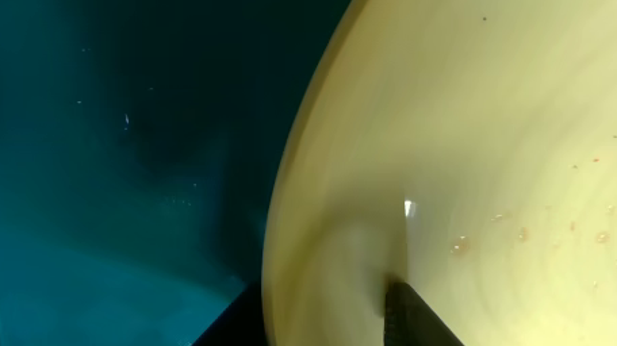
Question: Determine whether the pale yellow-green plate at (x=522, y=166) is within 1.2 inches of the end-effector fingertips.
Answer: no

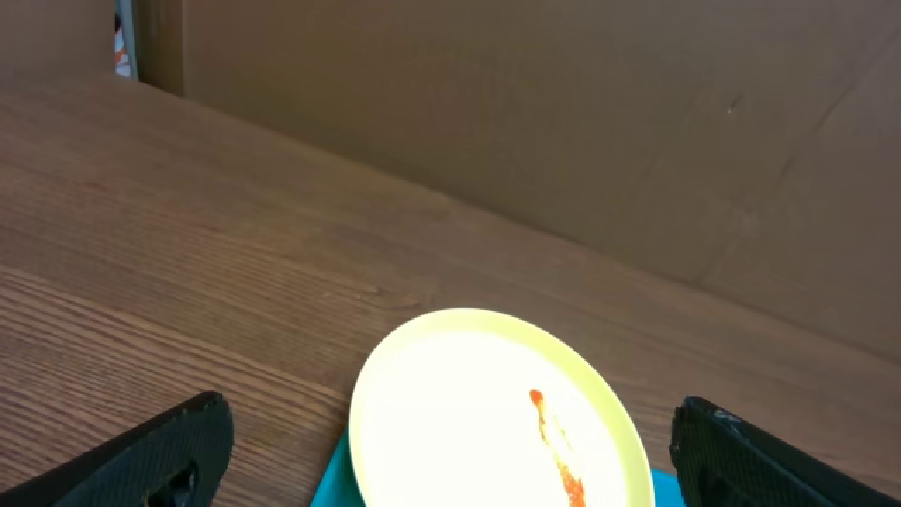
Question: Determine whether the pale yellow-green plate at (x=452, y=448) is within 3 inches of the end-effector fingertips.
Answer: no

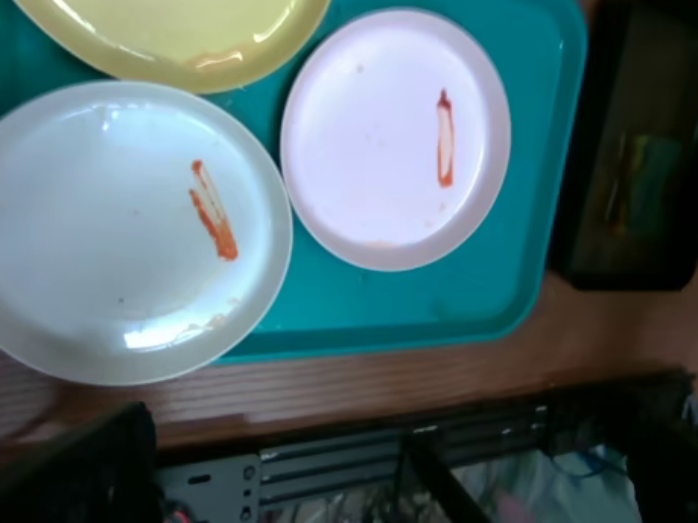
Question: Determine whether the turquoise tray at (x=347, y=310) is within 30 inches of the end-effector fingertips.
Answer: yes

